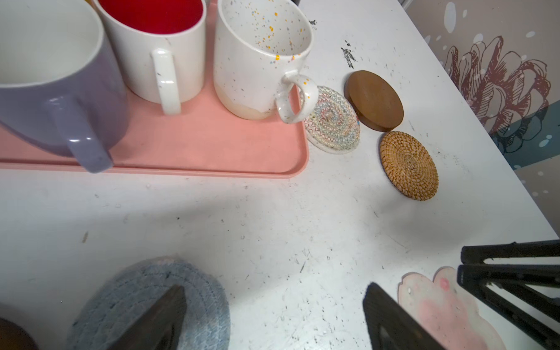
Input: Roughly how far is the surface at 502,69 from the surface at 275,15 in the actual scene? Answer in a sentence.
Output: The segment joining the surface at 502,69 and the surface at 275,15 has a length of 21.3 inches.
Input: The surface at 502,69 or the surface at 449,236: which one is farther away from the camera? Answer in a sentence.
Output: Of the surface at 502,69 and the surface at 449,236, the more distant from the viewpoint is the surface at 502,69.
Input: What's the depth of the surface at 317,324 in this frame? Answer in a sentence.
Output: The range from the camera to the surface at 317,324 is 7.8 inches.
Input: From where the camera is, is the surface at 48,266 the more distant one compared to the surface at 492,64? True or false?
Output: False.
